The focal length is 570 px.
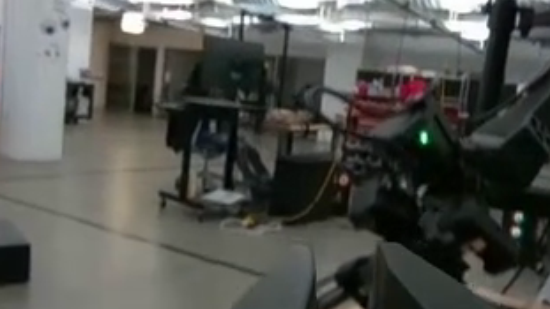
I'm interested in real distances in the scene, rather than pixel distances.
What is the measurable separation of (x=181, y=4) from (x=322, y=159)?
2.528m

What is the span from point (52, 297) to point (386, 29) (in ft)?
13.668

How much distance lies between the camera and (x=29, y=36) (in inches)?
212.97

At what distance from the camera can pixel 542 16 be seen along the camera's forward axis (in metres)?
1.155

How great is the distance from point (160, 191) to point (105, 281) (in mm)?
1913

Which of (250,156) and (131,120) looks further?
(131,120)

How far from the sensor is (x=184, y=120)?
4617mm

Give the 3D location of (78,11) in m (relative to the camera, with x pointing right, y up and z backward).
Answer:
(-2.068, 1.510, -6.136)

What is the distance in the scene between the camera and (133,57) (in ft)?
20.993

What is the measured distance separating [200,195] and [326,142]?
1.370m

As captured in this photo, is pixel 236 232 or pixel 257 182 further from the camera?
pixel 257 182

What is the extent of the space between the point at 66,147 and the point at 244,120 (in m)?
2.620

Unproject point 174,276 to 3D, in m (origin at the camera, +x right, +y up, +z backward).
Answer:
(-0.562, -0.684, -3.212)

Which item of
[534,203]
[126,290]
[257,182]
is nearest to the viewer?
[534,203]

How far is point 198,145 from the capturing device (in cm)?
505.8

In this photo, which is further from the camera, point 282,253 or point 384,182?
point 282,253

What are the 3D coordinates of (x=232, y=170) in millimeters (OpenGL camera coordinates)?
(-366, -141, -5016)

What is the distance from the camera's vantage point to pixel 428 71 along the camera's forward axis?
5.732 m

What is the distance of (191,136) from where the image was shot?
4.662m

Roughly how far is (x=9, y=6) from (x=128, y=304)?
12.240ft

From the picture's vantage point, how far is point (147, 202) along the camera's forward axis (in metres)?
4.802

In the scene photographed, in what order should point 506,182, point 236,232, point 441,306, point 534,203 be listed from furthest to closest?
point 236,232, point 534,203, point 506,182, point 441,306

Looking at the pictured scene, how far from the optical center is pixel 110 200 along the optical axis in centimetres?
475.2
